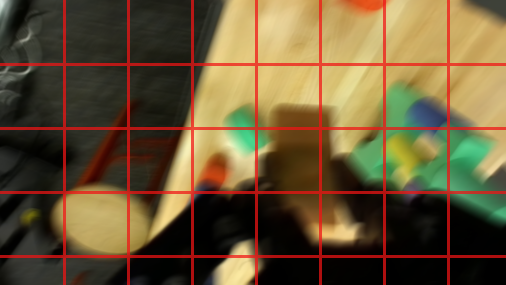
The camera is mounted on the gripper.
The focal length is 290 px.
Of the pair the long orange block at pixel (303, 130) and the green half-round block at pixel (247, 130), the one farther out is the green half-round block.
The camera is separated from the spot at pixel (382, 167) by 0.458 m.
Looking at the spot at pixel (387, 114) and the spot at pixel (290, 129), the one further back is the spot at pixel (387, 114).
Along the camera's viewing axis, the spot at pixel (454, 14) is 0.423 m out.
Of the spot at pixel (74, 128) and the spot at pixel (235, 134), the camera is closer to the spot at pixel (235, 134).
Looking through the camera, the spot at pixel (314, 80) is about 0.463 m away.
